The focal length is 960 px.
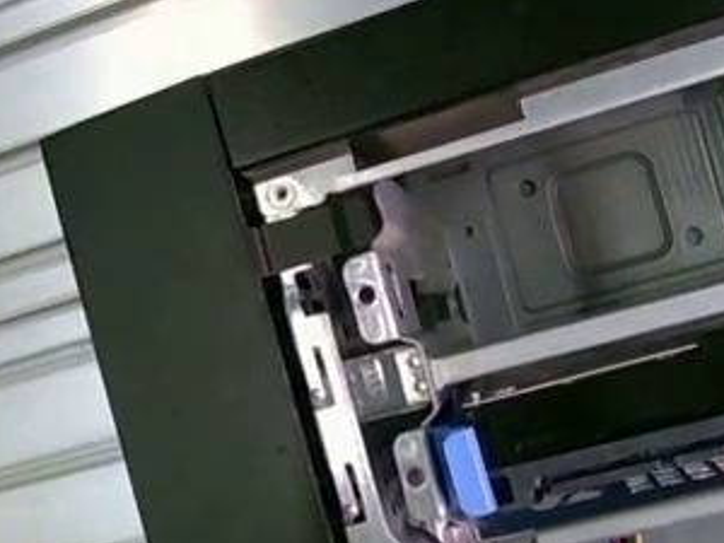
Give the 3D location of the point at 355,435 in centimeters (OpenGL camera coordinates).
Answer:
(-0.1, -3.0, -17.4)

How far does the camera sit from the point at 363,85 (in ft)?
0.55

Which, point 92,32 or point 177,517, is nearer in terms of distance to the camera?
point 177,517

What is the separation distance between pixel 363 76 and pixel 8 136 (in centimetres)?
24.5

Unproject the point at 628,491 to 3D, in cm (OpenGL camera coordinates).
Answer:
(5.2, -4.3, -18.7)

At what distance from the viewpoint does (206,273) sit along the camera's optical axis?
0.571ft

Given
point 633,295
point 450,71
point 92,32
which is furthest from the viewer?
point 92,32

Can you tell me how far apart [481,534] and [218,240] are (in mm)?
80

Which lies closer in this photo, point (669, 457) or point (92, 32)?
point (669, 457)

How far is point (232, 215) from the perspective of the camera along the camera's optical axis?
0.17 m

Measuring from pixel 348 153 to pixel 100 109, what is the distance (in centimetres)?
21.7

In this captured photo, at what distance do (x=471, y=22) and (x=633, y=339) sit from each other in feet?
0.21

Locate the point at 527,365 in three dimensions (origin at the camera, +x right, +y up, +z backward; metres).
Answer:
(0.031, -0.018, -0.183)

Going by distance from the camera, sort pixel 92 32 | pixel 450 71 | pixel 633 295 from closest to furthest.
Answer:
pixel 450 71 → pixel 633 295 → pixel 92 32

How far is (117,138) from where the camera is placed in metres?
0.18

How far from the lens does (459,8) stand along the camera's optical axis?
16.6 cm

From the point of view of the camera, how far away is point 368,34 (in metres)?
0.17

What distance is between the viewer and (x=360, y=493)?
0.17m

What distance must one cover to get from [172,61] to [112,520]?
0.575 feet

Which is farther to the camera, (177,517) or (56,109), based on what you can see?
(56,109)

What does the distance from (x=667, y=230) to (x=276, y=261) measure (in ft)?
0.62

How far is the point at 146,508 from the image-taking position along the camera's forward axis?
0.17 metres

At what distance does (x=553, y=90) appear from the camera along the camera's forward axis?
16.9 cm
